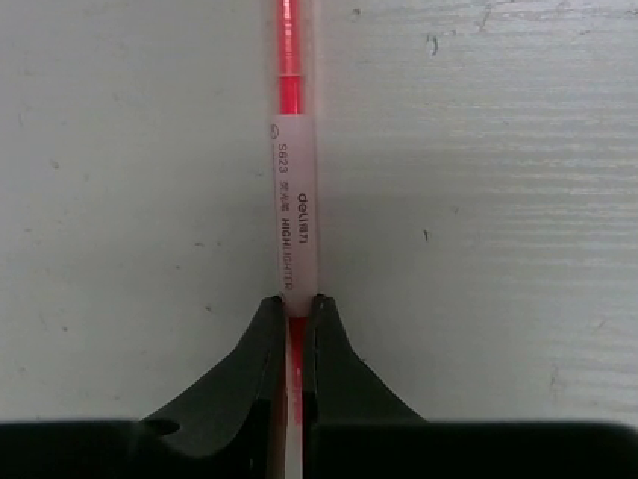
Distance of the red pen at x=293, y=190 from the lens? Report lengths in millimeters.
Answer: 145 mm
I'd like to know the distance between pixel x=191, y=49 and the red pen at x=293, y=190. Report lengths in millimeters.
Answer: 43 mm
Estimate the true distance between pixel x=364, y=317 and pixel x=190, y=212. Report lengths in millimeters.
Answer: 52 mm
